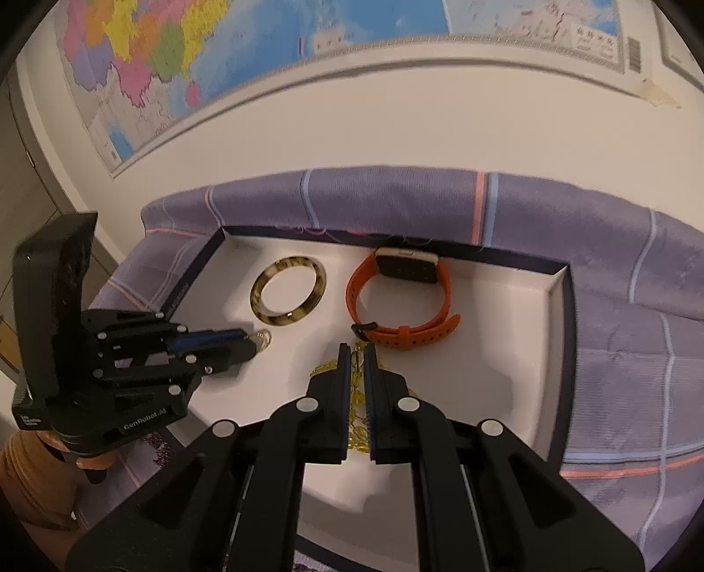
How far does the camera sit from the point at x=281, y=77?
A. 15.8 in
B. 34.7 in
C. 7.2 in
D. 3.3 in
C
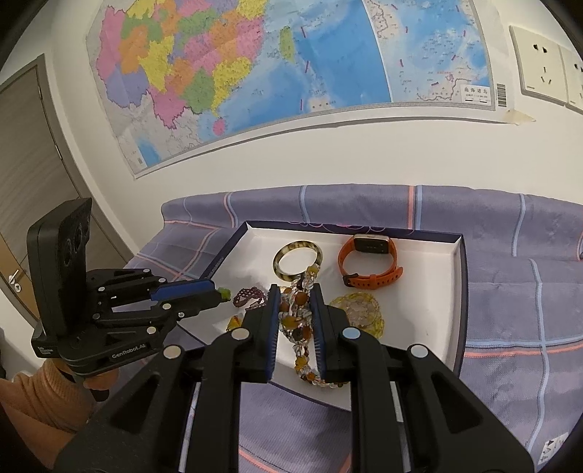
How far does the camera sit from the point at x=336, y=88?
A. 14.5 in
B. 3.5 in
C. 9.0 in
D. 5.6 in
C
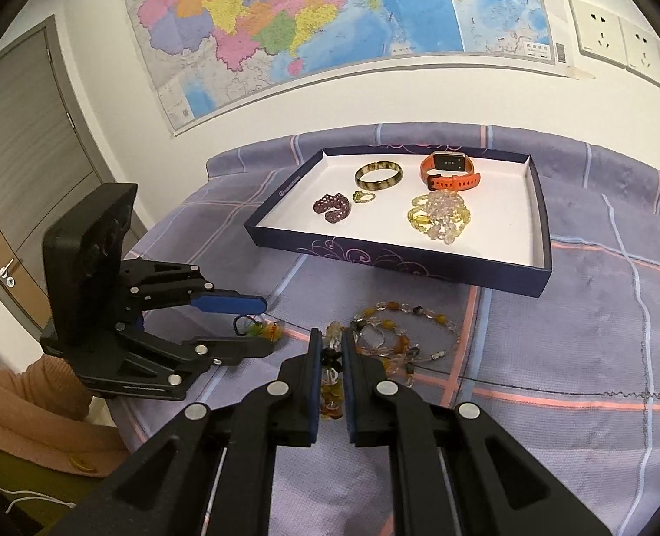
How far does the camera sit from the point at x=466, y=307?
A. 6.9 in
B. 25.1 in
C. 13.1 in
A
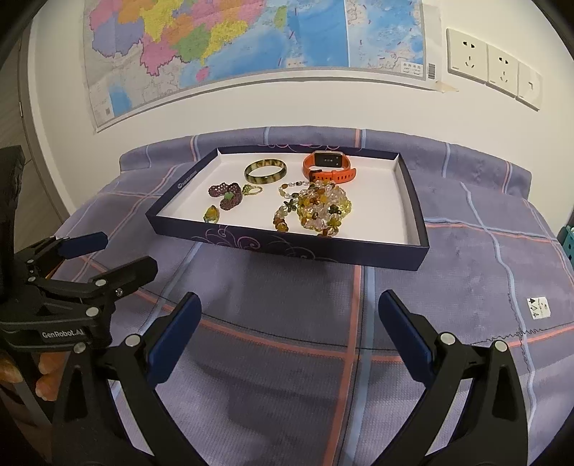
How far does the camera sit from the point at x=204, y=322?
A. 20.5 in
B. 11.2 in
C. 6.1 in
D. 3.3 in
C
